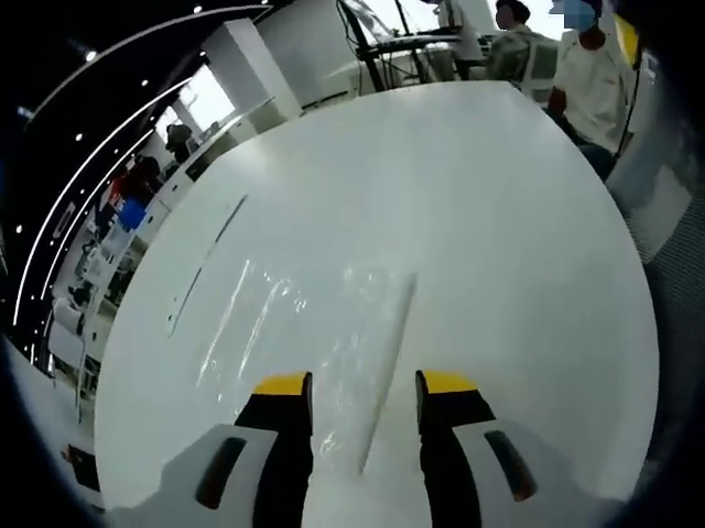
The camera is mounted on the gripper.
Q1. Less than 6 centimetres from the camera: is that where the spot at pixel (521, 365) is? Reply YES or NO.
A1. NO

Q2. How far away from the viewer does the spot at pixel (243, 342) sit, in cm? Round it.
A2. 21 centimetres

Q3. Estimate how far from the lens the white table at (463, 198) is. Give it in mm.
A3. 212 millimetres

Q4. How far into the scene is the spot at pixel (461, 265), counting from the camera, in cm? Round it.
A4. 17 centimetres

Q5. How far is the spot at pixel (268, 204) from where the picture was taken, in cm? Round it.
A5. 35 centimetres

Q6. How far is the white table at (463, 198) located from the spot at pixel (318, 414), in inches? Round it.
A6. 9 inches

